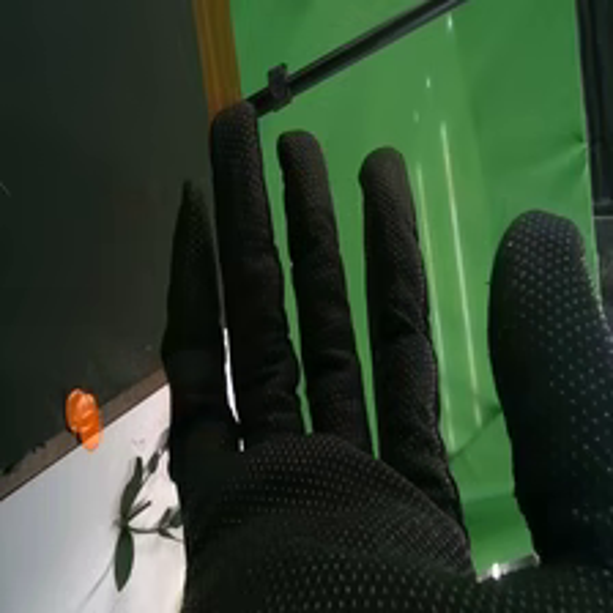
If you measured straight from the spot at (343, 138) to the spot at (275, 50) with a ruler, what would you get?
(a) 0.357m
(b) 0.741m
(a)
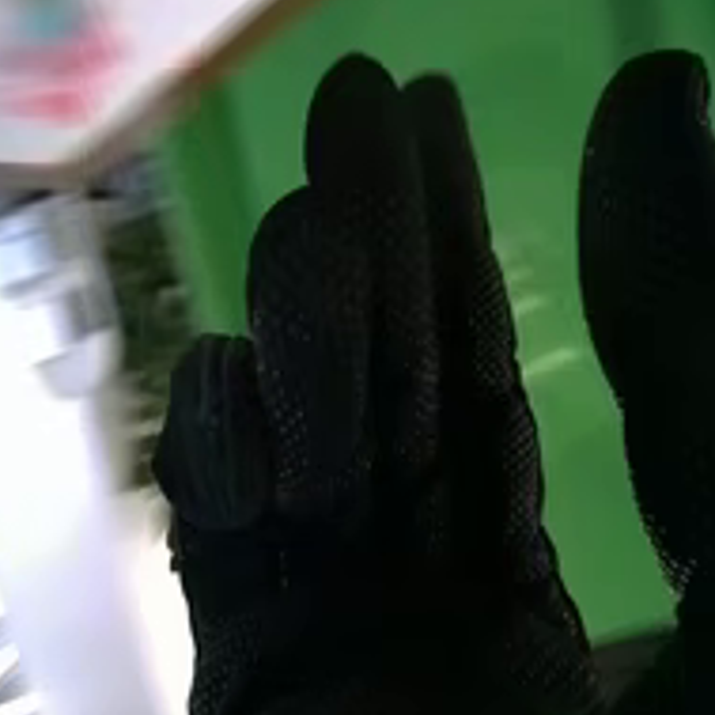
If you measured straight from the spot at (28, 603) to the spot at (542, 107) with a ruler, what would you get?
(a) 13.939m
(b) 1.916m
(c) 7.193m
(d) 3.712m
(d)
